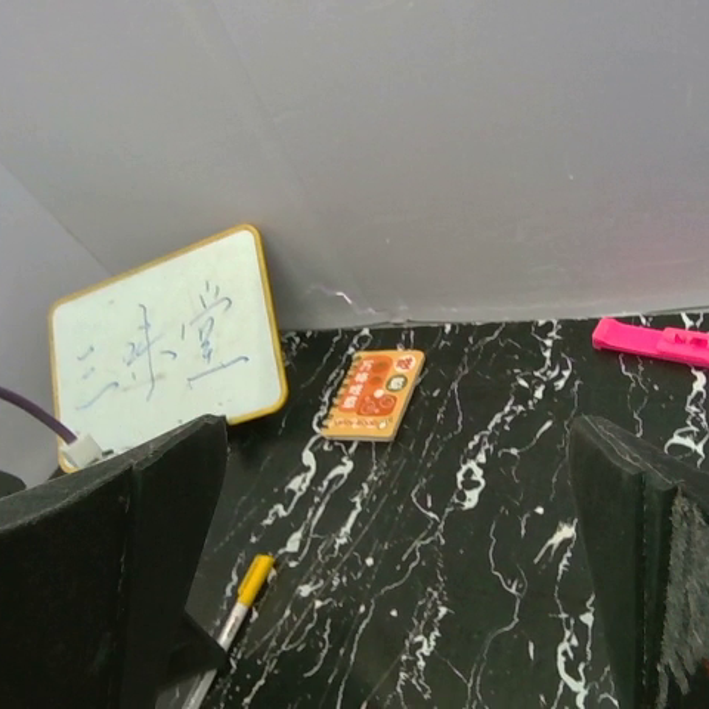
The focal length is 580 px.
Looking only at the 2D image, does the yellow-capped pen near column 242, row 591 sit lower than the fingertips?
Yes.
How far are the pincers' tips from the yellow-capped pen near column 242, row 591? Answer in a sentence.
Measured at the fingertips, my distance to the yellow-capped pen near column 242, row 591 is 379 mm.
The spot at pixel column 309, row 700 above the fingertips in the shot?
No.
